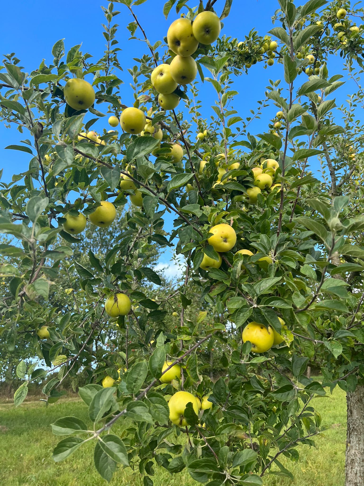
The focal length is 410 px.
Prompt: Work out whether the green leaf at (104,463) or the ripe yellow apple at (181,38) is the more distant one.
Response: The ripe yellow apple.

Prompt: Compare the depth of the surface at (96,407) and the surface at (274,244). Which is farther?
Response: The surface at (274,244).

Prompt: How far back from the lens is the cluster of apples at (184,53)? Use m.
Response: Roughly 0.787 meters.

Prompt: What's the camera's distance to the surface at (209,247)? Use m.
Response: Roughly 0.887 meters.

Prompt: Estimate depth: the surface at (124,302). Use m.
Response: Roughly 1.000 meters.

